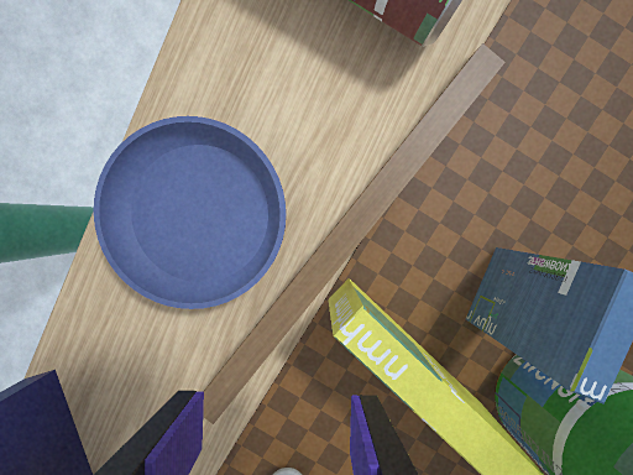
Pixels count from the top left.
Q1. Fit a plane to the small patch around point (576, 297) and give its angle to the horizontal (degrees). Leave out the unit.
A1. 90

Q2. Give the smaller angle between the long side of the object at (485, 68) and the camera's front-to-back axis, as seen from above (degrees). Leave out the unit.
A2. 38

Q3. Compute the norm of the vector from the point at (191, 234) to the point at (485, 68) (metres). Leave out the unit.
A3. 0.194

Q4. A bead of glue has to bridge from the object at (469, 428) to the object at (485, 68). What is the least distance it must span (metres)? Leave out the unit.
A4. 0.008

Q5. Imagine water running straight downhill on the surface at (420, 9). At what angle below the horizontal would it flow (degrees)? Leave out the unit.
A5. 70

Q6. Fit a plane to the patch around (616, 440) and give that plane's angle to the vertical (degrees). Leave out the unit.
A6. 0

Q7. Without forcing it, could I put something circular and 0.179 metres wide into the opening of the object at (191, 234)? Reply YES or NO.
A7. NO

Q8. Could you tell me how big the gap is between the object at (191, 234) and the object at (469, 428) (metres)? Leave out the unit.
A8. 0.040

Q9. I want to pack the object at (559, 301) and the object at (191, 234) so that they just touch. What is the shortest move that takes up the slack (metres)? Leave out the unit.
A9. 0.120

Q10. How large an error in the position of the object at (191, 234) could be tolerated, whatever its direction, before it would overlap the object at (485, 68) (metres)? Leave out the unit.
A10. 0.015

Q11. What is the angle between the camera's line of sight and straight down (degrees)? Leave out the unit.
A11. 3

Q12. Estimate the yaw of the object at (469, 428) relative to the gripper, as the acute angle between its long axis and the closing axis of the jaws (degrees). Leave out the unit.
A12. 42

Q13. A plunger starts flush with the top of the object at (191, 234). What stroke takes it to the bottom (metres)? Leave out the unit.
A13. 0.016

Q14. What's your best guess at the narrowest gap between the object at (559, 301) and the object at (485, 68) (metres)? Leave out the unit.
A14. 0.067

